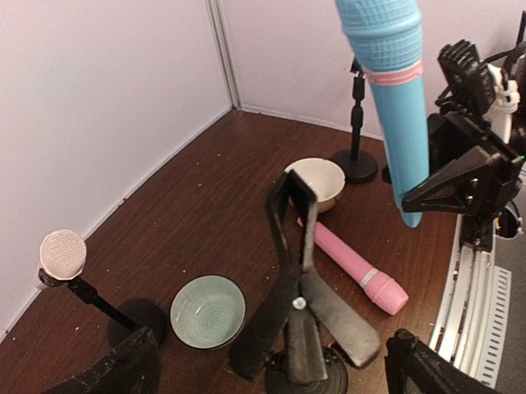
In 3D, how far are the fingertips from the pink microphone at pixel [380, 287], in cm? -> The gap is 31.3 cm.
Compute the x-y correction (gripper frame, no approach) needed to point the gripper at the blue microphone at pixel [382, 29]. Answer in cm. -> To line the gripper up with the blue microphone at pixel [382, 29] in its own frame, it should move 5.2 cm to the right and 11.9 cm up.
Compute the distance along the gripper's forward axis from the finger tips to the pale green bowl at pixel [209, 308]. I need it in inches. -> Still 9.0 in.
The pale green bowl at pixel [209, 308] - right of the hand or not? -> No
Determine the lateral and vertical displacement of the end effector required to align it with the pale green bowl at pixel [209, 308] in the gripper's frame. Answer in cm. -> Aligning the claw with the pale green bowl at pixel [209, 308] in the tool frame takes 9.5 cm to the left and 21.6 cm down.
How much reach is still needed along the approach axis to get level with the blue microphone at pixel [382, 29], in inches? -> 2.7 in from the fingertips.
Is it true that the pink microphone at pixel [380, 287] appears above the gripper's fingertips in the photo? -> Yes.
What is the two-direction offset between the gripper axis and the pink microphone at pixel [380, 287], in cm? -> Move the gripper 15.3 cm to the right and 16.6 cm down.
